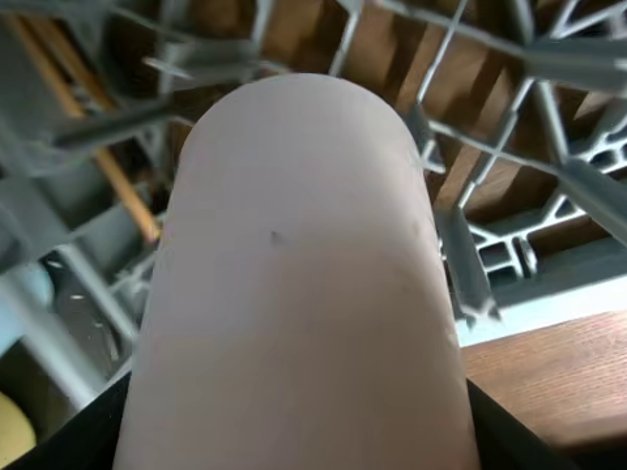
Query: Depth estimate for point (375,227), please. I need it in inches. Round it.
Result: Around 3 in
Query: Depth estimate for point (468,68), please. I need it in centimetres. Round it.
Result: Around 18 cm
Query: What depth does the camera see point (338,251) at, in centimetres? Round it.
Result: Around 7 cm
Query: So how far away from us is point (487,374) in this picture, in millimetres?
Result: Around 262 mm
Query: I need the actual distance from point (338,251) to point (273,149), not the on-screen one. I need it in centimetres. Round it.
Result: Around 3 cm
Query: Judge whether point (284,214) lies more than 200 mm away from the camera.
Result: No
